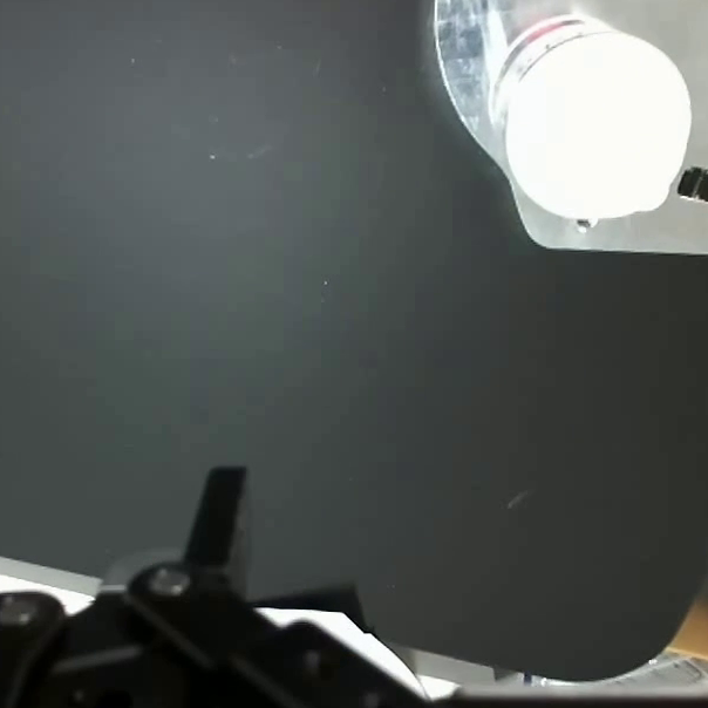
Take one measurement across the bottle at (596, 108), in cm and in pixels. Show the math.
Real size: about 5.7 cm
Opposite edges: (551, 213), (628, 34)
Size in pixels = sqrt((628 - 551)^2 + (213 - 34)^2) = 195 px
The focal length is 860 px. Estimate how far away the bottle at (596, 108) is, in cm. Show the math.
Distance from the camera = focal length * real size / size in pixels = 860 * 5.7 / 195 = 25.1 cm
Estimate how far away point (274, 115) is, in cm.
36.5
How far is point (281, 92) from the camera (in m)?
0.360
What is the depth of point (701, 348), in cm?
39.2
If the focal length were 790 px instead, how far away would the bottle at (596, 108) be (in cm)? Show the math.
Distance from the camera = focal length * real size / size in pixels = 790 * 5.7 / 195 = 23.1 cm
